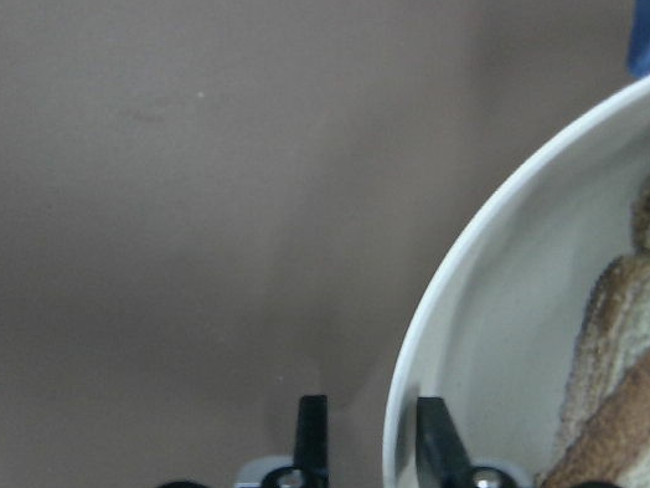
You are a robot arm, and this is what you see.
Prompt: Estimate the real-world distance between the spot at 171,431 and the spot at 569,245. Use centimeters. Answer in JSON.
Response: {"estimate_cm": 12.5}

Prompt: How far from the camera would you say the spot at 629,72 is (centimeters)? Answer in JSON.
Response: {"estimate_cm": 14.8}

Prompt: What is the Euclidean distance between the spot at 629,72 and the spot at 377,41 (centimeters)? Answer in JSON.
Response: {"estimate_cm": 6.7}

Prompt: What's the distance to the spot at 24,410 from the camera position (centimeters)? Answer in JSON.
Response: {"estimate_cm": 16.6}

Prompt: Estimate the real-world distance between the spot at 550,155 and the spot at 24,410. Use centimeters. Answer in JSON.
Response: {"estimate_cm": 16.0}

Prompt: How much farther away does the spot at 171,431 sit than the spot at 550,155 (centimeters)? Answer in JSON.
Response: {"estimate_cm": 3.0}

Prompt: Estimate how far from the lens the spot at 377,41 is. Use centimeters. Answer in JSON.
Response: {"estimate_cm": 14.3}

